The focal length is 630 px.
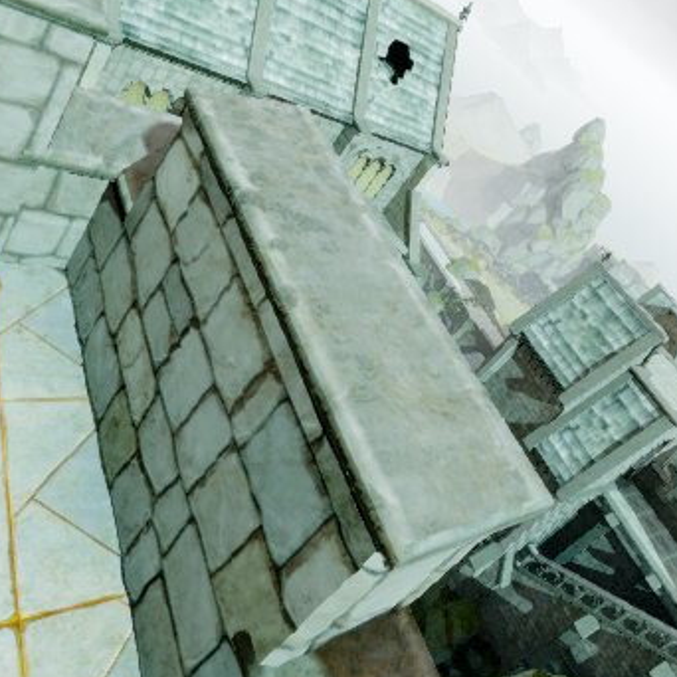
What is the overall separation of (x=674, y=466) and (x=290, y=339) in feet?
190

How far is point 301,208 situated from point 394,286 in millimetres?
538

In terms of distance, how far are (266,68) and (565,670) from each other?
3191 centimetres

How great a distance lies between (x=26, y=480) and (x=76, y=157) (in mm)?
1687

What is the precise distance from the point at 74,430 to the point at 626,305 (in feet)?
108

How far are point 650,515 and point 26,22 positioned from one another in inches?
1539

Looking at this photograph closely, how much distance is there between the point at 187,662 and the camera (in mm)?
2723

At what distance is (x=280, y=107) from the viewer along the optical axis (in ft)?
10.8

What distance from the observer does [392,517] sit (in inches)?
75.5

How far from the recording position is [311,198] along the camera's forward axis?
283cm

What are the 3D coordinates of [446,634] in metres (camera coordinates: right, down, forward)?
(5.82, 14.77, 34.72)

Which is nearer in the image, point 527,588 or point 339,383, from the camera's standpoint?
point 339,383

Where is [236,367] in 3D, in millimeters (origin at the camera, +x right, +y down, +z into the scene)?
(-383, 90, 2626)

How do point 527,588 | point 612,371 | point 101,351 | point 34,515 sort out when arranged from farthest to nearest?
1. point 527,588
2. point 612,371
3. point 101,351
4. point 34,515

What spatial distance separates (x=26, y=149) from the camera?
137 inches

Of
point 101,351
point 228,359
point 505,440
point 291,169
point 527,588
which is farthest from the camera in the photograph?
point 527,588

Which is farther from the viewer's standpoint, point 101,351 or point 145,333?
point 101,351

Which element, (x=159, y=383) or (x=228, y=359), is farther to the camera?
(x=159, y=383)

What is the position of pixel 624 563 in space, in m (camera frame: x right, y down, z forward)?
(15.08, 11.48, 33.51)

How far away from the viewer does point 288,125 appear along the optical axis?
3.19m

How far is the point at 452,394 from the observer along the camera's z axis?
2.34 meters

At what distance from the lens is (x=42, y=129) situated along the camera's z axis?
3408mm

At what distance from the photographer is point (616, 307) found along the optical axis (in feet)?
105
